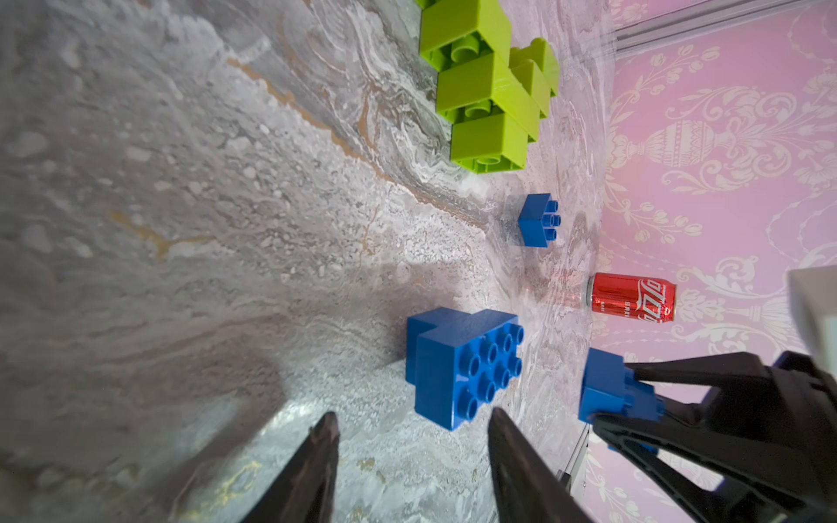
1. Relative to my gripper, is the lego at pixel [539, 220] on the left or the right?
Right.
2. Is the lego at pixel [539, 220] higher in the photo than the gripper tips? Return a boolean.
True.
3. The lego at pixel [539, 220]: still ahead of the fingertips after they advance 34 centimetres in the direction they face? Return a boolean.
False
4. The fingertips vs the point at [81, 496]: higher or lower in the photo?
Higher.
